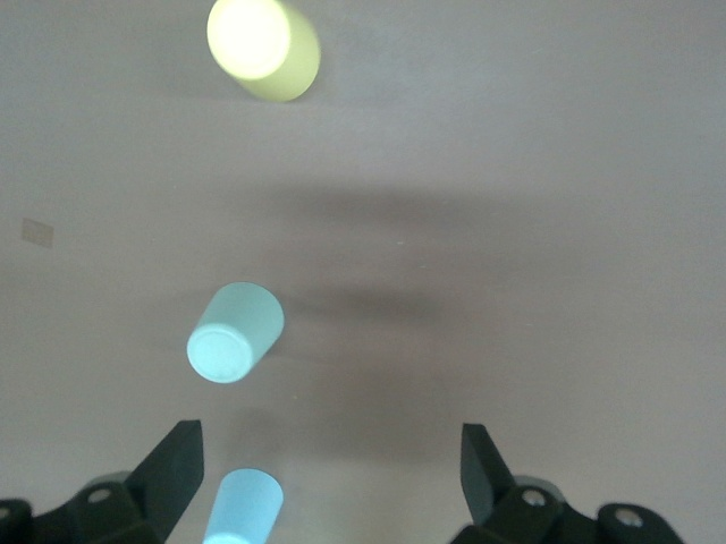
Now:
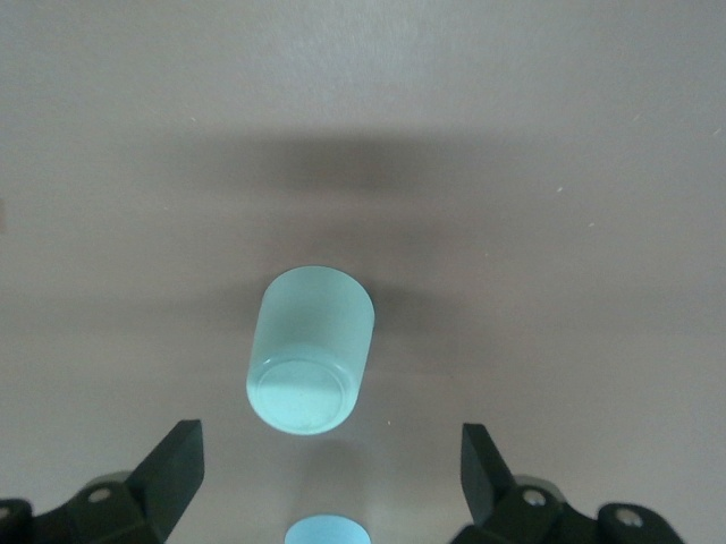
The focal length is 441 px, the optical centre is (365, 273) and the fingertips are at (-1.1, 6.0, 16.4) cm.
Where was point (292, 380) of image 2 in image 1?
[214, 344]
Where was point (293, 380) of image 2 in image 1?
[215, 344]
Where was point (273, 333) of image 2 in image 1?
[213, 316]
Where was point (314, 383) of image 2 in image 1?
[227, 348]
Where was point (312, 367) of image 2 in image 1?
[227, 338]
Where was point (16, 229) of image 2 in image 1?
[59, 244]
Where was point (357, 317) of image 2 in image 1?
[268, 317]
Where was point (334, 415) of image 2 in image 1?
[237, 370]
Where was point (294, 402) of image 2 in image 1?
[214, 358]
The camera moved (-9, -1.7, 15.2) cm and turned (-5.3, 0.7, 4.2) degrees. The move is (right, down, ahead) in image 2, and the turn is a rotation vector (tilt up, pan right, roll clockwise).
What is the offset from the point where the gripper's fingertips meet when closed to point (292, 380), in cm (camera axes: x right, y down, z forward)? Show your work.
Match in image 1: (214, 344)
Lens distortion: small
With the camera's turn undone = (214, 344) rotated by (5.3, -0.7, -4.2) degrees = (214, 314)
Shift in x = 214 − 292 = -78 px
Pixels from centre = 214 − 365 = -151 px
Depth = (focal length × move right − pixels from centre × move ahead) ÷ shift = (441 × (-9) − (-151) × 15.2) ÷ (-78) = (-3969 − (-2295.2)) ÷ (-78) = -1673.8 ÷ (-78) = 21.5 cm
Right of the camera = (x − centre x) × depth ÷ focal length = (292 − 365) × 21.5 ÷ 441 = -3.6 cm
Down from the camera = (y − centre y) × depth ÷ focal length = (380 − 273) × 21.5 ÷ 441 = 5.2 cm
From the fingertips = (right, down, depth) − fingertips = (-3.6, 5.2, 21.5) − (-1.1, 6.0, 16.4) = (-2.5, -0.8, 5.1) cm
Between the fingers? no
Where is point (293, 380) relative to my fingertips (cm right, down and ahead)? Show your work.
Match in image 1: (215, 344)
Lens distortion: small
With the camera's turn undone = (215, 344) rotated by (5.3, -0.7, -4.2) degrees = (215, 314)
Shift in x = 215 − 293 = -78 px
Pixels from centre = 215 − 365 = -150 px
Depth = (focal length × move right − pixels from centre × move ahead) ÷ shift = (441 × (-9) − (-150) × 15.2) ÷ (-78) = (-3969 − (-2280)) ÷ (-78) = -1689 ÷ (-78) = 21.7 cm
Right of the camera = (x − centre x) × depth ÷ focal length = (293 − 365) × 21.7 ÷ 441 = -3.5 cm
Down from the camera = (y − centre y) × depth ÷ focal length = (380 − 273) × 21.7 ÷ 441 = 5.3 cm
From the fingertips = (right, down, depth) − fingertips = (-3.5, 5.3, 21.7) − (-1.1, 6.0, 16.4) = (-2.4, -0.7, 5.3) cm
Between the fingers? no
